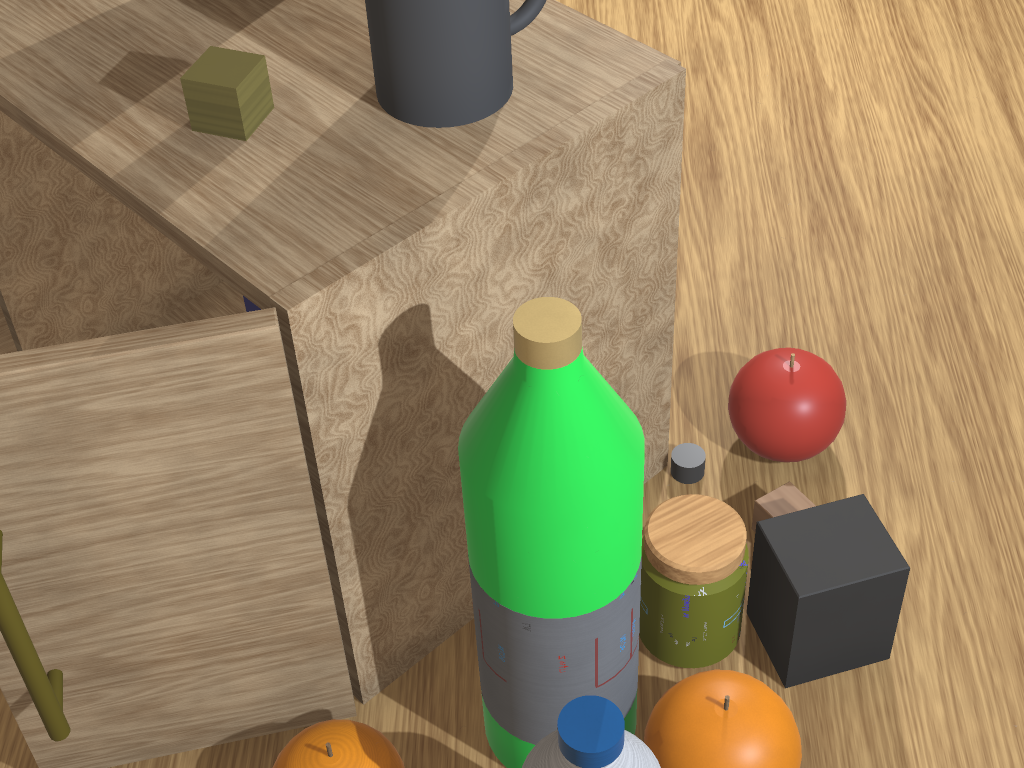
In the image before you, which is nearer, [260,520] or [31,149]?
[260,520]

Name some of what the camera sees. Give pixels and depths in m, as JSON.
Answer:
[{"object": "cube", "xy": [227, 93], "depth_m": 0.745}, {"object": "cap", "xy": [688, 463], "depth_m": 0.988}]

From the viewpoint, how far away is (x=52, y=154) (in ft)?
3.212

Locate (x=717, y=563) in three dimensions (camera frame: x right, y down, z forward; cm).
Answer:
(11.3, 9.9, 82.8)

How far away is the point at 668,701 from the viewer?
0.800 metres

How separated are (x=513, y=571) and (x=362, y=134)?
234mm

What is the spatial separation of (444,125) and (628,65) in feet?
0.358

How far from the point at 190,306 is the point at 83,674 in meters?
0.392

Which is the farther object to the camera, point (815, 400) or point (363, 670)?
point (815, 400)

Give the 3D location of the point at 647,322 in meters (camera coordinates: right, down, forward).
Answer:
(0.081, -0.037, 0.897)

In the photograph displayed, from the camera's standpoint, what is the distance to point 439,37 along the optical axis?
72.8cm

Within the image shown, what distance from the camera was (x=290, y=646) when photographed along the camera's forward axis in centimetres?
81.8

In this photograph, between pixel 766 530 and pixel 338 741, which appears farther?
pixel 766 530

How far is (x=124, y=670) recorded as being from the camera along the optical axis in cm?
80.1

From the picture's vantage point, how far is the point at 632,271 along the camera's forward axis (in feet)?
2.809

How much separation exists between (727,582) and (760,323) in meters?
0.314

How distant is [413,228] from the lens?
0.706m

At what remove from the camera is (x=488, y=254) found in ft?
2.467
